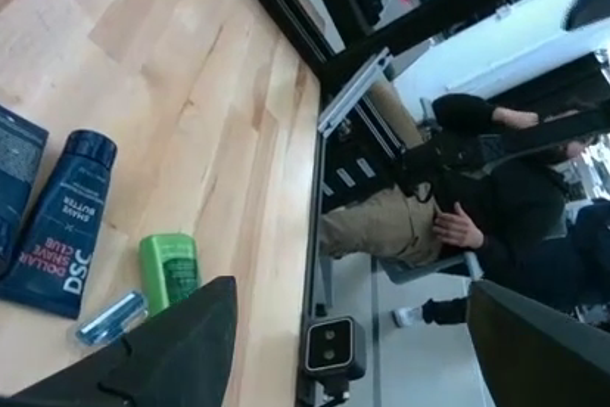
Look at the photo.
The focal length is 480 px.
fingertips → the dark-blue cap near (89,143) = 22.0 cm
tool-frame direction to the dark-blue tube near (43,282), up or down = down
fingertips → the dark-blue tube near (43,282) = 19.7 cm
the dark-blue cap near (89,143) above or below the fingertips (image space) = above
